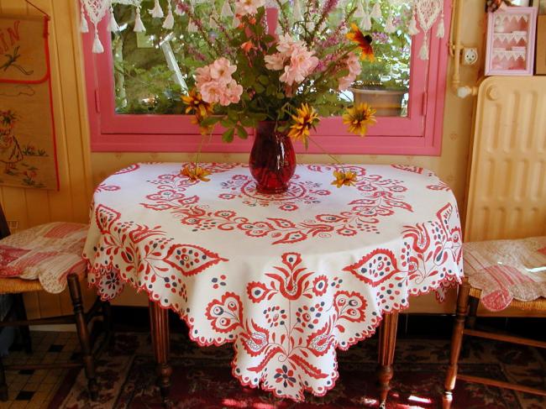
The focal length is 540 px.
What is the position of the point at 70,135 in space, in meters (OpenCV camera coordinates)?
(-0.83, -0.28, 2.25)

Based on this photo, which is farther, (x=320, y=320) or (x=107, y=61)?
(x=107, y=61)

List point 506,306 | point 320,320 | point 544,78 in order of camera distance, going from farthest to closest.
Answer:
point 544,78, point 506,306, point 320,320

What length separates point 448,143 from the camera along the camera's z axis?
2223 mm

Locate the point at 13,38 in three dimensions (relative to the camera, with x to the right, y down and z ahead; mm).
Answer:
(-1006, -643, 2104)

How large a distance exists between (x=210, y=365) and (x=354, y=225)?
1.03 metres

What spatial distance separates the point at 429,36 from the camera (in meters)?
2.11

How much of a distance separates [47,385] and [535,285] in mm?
1780

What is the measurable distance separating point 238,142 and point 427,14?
0.87 metres

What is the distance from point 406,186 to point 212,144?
2.73 feet

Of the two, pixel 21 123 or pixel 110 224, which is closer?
pixel 110 224

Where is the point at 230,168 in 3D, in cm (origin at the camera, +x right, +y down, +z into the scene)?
(-17, -14, 213)

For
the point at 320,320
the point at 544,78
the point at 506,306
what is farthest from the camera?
the point at 544,78

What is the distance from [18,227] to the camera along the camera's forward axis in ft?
7.77

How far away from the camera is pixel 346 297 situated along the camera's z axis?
1384 millimetres

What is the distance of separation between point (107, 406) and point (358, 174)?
1243 millimetres

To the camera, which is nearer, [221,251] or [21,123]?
[221,251]

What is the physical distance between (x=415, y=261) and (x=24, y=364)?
1.54 meters

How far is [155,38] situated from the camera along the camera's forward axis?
7.29 feet

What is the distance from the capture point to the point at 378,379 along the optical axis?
1.77 m

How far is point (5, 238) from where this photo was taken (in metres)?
2.07

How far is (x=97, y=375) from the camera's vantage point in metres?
2.14

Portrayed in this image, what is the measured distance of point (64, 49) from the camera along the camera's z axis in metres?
2.15
